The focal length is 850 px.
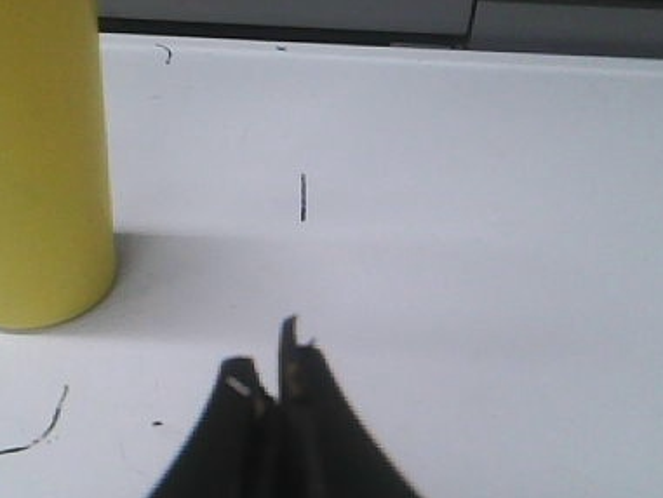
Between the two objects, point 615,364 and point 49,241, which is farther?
point 615,364

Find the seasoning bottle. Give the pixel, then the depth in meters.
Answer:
(6, 74), 0.251 meters

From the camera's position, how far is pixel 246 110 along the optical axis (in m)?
0.463

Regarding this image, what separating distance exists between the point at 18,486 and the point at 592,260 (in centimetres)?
25.2

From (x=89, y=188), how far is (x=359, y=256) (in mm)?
126

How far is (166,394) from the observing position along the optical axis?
303 mm

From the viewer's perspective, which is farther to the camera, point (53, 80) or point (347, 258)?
point (347, 258)

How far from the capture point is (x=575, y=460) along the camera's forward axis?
30.1cm

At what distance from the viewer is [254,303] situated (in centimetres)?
34.4

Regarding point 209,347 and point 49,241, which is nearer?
point 49,241

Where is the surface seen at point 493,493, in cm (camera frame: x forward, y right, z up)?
(28.8, 5.1, -7.8)

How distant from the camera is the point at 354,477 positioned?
0.271 ft

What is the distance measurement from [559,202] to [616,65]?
0.164m

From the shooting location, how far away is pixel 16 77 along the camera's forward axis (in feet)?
0.830

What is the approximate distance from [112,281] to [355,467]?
273 mm

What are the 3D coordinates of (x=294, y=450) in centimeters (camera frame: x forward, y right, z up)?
(9.4, -0.4, -2.1)

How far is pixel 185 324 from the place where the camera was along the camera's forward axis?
0.331 m

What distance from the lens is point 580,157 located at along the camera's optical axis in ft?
1.482
